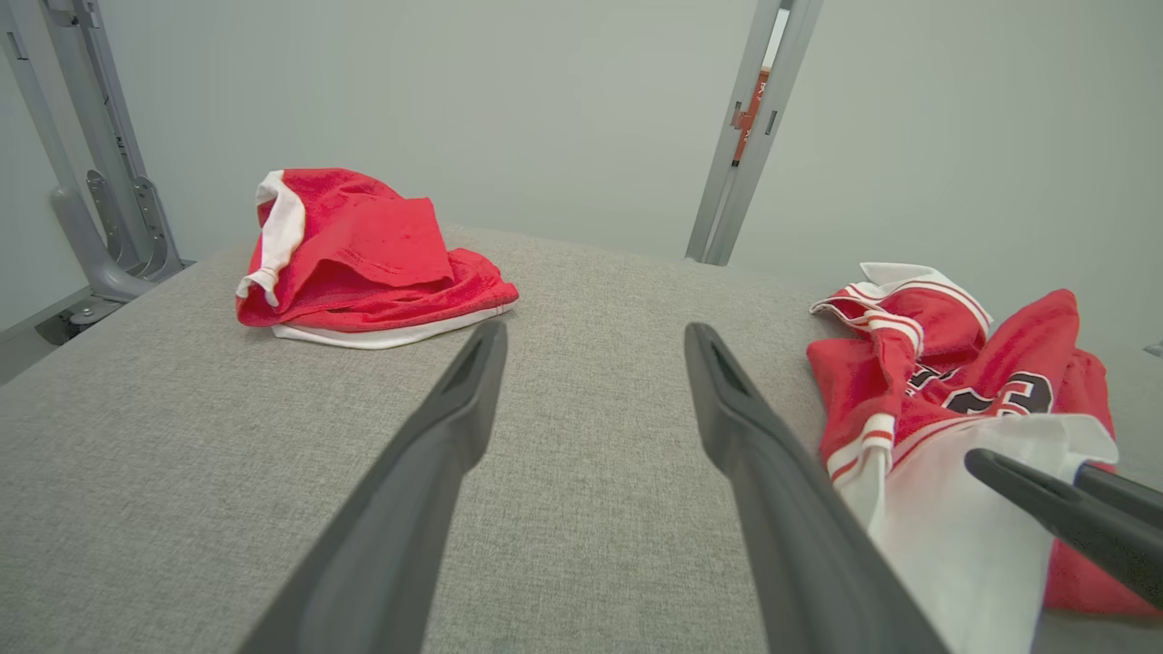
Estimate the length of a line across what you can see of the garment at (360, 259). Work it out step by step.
Real size ≈ 16.7 cm
Endpoints: (256, 245), (504, 280)
Size in the image = sqrt((504 - 256)^2 + (280 - 245)^2) = 250 px
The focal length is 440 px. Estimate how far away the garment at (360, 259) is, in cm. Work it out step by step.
Distance from the camera = focal length * real size / size in the image = 440 * 16.7 / 250 = 29.4 cm
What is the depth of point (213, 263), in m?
0.36
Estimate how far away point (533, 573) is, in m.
0.18
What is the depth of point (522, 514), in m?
0.20
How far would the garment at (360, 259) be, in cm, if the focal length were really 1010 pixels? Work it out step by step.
Distance from the camera = focal length * real size / size in the image = 1010 * 16.7 / 250 = 67.5 cm
